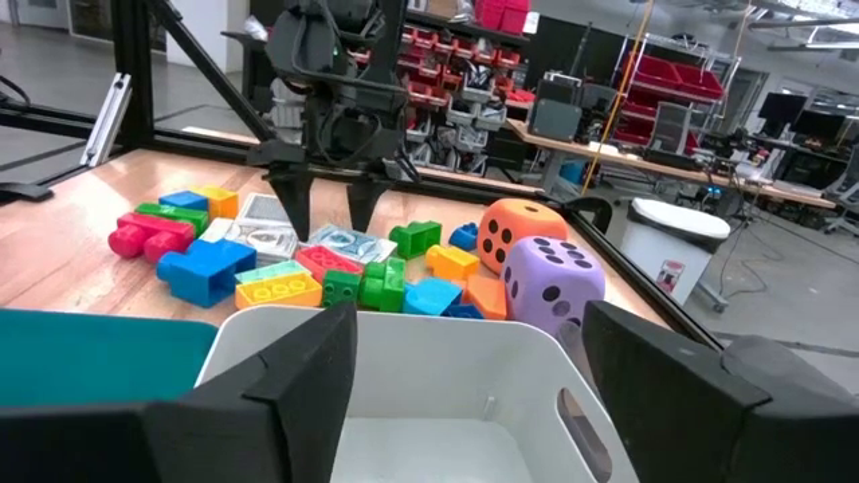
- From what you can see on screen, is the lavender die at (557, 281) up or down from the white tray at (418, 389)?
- up
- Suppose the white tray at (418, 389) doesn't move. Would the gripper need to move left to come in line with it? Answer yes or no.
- yes
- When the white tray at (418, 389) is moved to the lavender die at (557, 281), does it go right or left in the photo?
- right
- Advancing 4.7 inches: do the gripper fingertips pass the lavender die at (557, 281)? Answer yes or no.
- no
